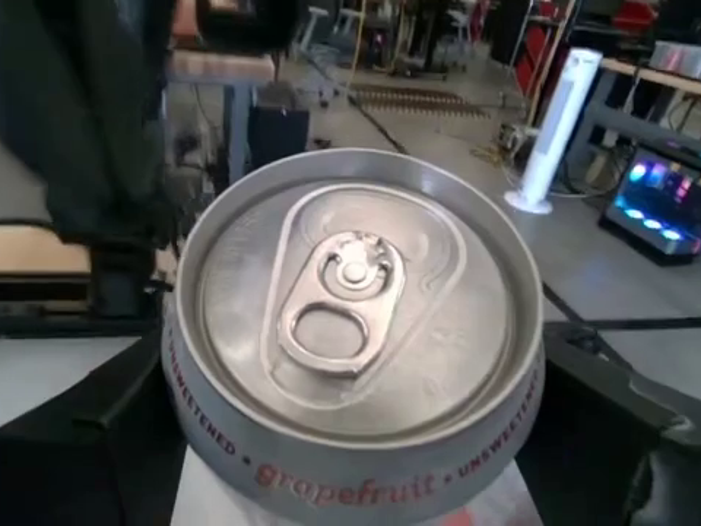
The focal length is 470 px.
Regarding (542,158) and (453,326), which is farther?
(542,158)

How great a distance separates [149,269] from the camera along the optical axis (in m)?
0.384

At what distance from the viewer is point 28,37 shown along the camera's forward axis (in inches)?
4.31

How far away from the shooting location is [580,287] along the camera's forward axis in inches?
94.48

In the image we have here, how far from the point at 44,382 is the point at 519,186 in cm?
339.5

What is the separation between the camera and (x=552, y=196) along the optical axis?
3.399m

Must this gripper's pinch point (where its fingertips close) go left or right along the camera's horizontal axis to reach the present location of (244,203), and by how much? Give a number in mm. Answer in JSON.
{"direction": "left", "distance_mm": 21}

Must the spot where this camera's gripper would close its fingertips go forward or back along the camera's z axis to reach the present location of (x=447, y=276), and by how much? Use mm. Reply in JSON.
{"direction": "back", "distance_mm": 20}

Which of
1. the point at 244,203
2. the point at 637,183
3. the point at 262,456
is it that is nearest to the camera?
the point at 262,456

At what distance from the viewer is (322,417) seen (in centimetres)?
7.5

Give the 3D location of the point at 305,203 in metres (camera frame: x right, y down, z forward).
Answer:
(-0.009, -0.012, 0.094)

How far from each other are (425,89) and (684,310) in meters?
3.214

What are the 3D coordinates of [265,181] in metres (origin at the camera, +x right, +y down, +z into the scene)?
(-0.018, -0.017, 0.096)

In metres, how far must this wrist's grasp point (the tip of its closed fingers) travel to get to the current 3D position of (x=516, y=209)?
3.199

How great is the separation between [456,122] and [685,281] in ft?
7.993

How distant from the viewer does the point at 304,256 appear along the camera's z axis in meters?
0.089

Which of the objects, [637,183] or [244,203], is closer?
[244,203]

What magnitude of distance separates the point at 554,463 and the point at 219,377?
6.0 cm

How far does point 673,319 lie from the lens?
2.272 metres

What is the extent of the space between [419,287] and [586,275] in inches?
106.06

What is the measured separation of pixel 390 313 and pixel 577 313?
2339 mm

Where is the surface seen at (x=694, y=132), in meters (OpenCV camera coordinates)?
(1.884, -0.720, 2.786)

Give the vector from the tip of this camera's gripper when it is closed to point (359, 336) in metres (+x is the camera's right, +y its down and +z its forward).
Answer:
(0.002, -0.006, -0.028)

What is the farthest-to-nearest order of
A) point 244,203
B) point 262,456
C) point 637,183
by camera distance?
point 637,183 → point 244,203 → point 262,456

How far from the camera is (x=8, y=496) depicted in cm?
4.2

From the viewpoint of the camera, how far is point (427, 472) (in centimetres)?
7.5

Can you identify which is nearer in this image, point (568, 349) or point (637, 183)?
point (568, 349)
